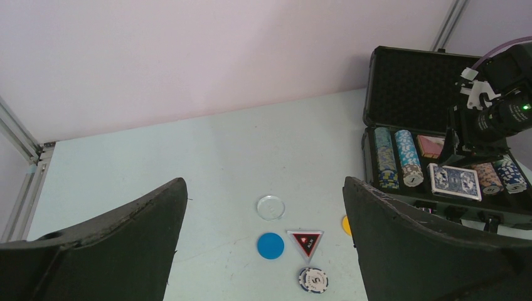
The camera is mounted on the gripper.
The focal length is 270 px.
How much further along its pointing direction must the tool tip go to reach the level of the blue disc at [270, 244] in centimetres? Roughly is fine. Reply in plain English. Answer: Approx. 10 centimeters.
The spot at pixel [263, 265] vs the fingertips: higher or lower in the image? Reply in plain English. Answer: The spot at pixel [263, 265] is lower in the image.
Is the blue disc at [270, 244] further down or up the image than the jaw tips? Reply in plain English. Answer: In the image, the blue disc at [270, 244] appears further down.
